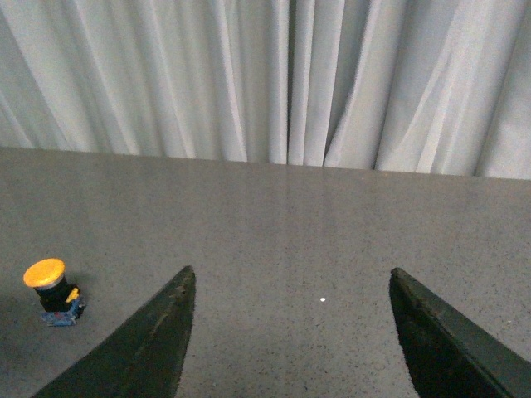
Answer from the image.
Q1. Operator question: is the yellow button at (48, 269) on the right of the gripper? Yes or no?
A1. no

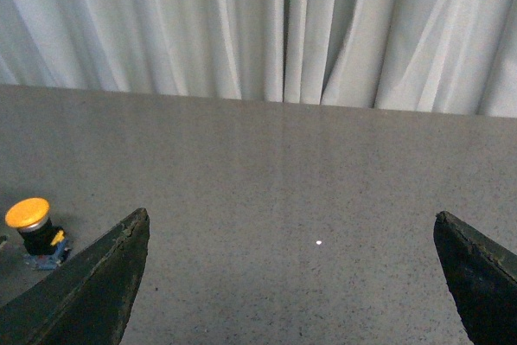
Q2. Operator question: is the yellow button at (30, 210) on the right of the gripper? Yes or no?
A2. no

